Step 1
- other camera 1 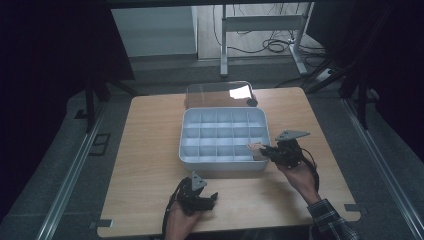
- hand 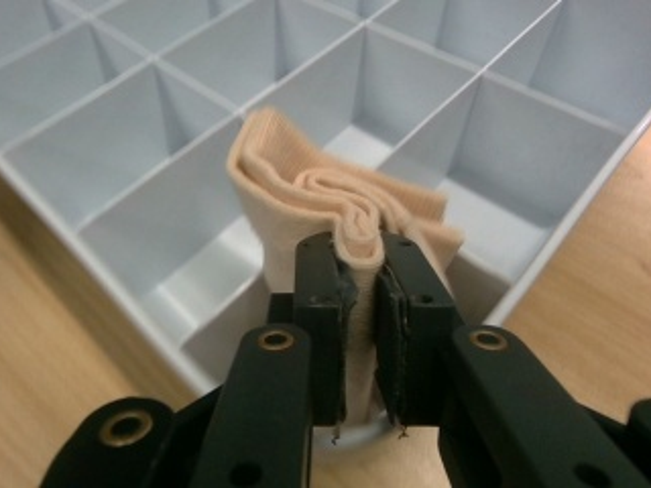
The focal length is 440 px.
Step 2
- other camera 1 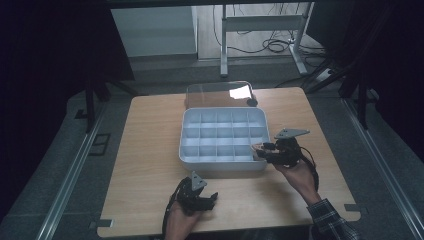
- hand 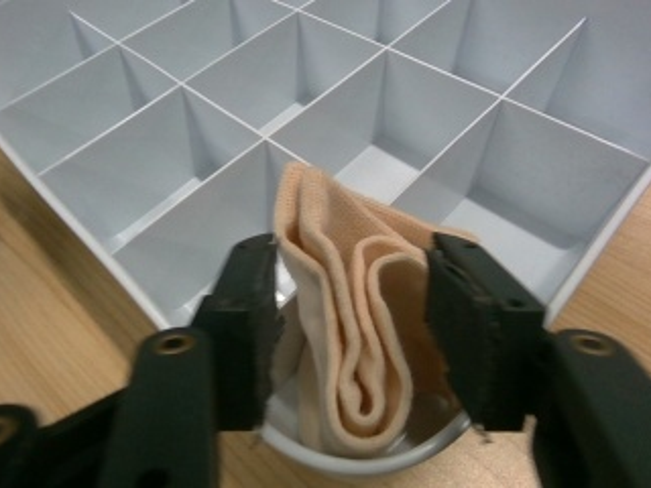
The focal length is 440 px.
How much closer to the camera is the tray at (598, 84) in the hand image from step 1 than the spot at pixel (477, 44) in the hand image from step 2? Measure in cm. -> 3.8 cm
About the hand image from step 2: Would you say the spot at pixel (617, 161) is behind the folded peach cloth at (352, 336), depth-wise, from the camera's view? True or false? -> true
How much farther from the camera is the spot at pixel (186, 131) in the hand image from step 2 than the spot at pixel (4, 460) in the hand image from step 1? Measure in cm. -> 6.3 cm
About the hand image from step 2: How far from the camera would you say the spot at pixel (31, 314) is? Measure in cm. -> 21.1 cm
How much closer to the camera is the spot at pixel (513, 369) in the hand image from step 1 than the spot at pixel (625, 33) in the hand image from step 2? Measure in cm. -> 14.0 cm
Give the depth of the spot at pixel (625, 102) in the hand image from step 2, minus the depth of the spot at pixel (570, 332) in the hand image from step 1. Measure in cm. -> 4.4 cm
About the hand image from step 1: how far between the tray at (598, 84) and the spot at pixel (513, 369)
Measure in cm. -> 21.4 cm
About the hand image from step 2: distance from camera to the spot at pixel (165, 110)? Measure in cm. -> 21.2 cm
